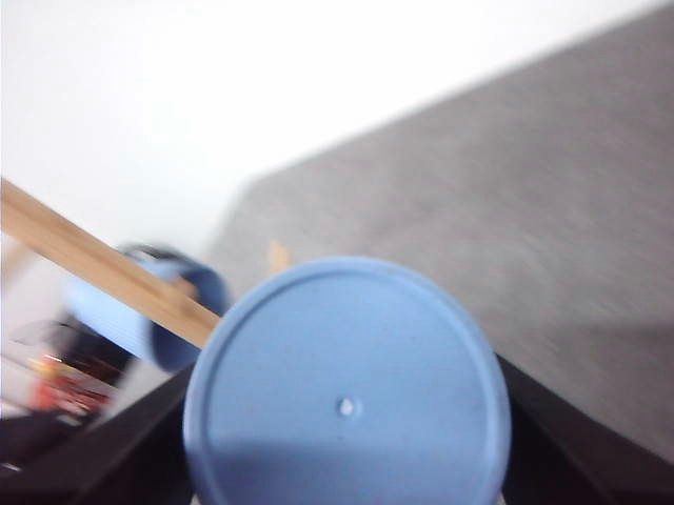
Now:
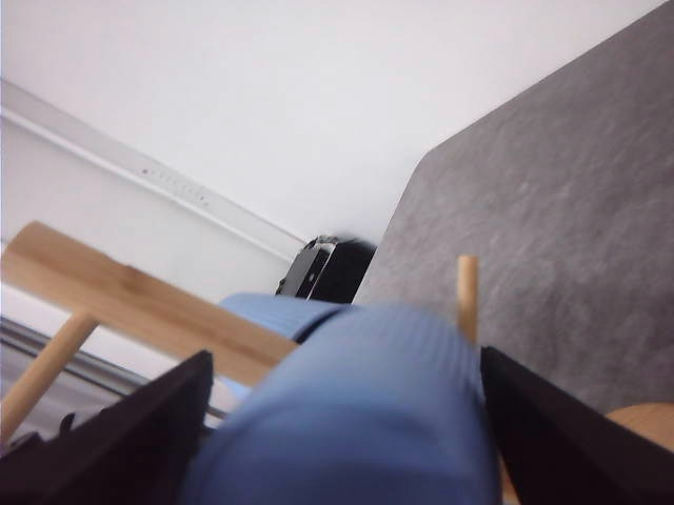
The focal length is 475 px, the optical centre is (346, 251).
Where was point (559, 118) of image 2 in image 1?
[347, 169]
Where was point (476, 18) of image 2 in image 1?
[297, 81]
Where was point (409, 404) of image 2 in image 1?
moved
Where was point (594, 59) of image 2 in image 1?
[374, 132]
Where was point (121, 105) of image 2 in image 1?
out of view
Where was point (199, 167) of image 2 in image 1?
out of view
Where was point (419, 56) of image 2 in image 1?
[250, 96]
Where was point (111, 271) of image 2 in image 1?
[42, 214]
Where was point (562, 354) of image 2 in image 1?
hidden
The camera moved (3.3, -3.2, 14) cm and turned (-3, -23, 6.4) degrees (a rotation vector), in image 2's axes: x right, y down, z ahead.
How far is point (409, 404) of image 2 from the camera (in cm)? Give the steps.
In image 1: it moved, so can't triangulate
Depth by eye ≈ 10.7 cm
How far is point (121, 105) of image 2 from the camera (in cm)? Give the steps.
In image 1: out of view, so can't triangulate
Depth by eye ≈ 168.6 cm
